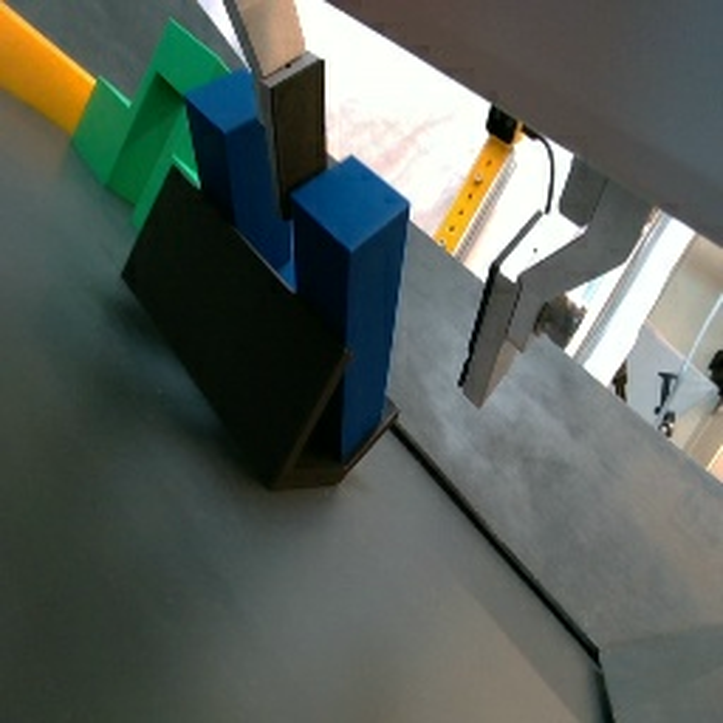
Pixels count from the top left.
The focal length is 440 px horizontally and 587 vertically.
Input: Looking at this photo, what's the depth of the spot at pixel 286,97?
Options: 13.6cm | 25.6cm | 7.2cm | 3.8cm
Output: 13.6cm
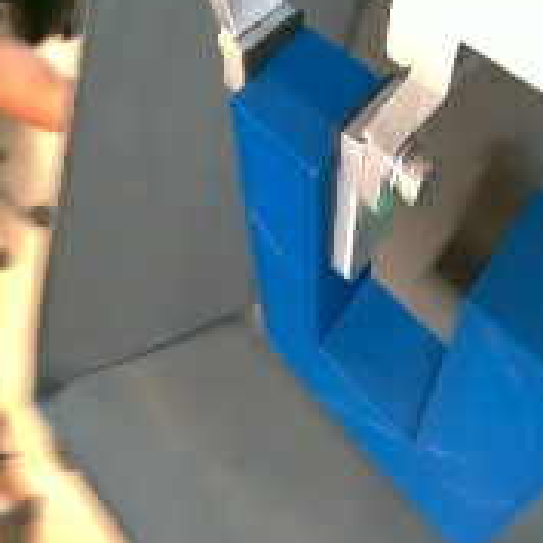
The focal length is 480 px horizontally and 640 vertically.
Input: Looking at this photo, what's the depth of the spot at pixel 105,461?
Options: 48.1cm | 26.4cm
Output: 48.1cm
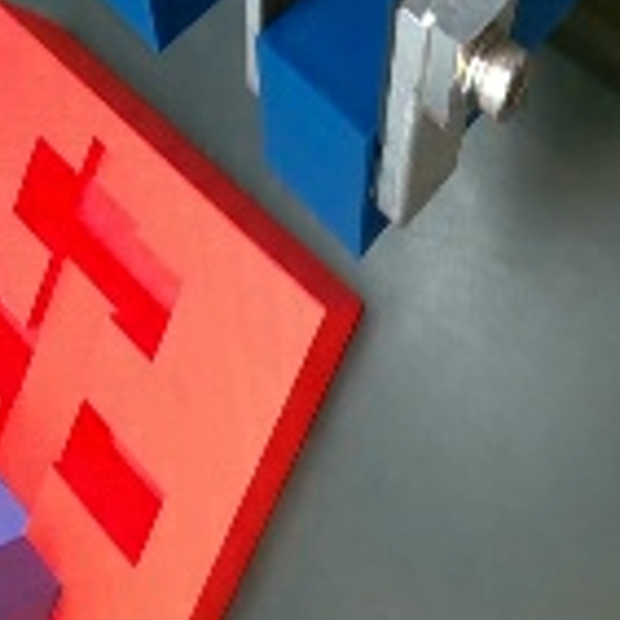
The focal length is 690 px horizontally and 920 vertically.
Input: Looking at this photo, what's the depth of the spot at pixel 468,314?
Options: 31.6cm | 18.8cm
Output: 31.6cm
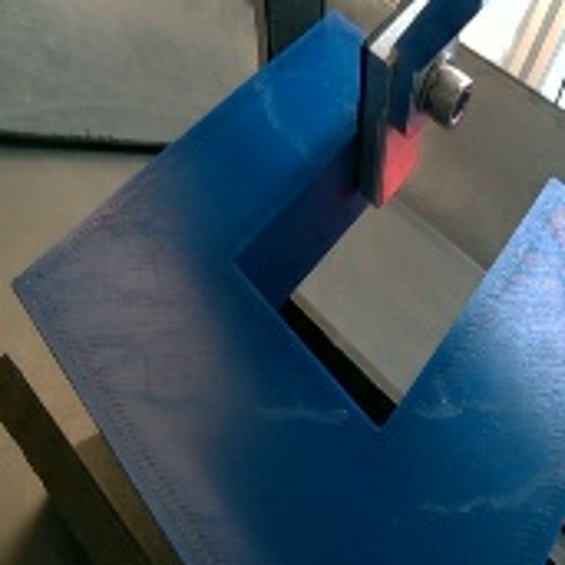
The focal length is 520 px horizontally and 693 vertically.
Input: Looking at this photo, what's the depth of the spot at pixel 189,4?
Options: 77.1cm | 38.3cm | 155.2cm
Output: 38.3cm
